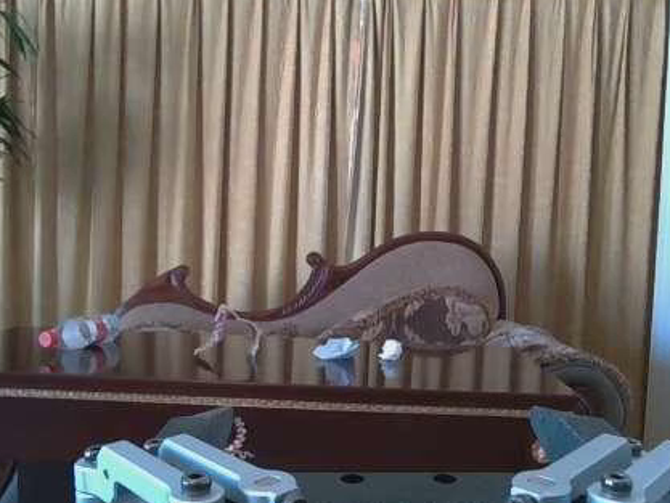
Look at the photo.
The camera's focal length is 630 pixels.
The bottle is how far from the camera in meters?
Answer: approx. 1.24 meters
